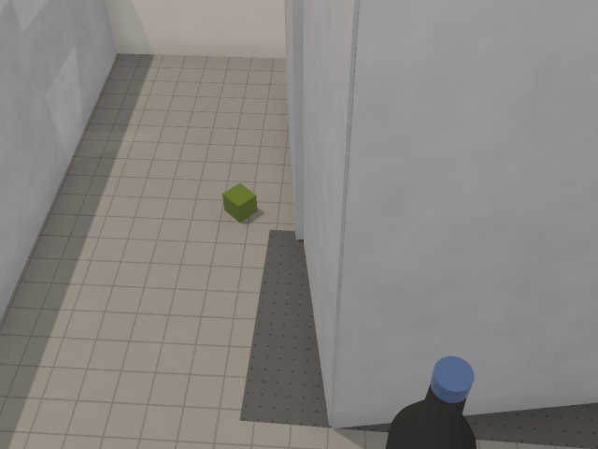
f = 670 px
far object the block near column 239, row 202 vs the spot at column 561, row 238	the block near column 239, row 202
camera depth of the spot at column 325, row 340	75 cm
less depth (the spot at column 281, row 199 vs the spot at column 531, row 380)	the spot at column 531, row 380
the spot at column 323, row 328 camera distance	76 cm
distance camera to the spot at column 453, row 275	59 cm
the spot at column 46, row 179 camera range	102 cm
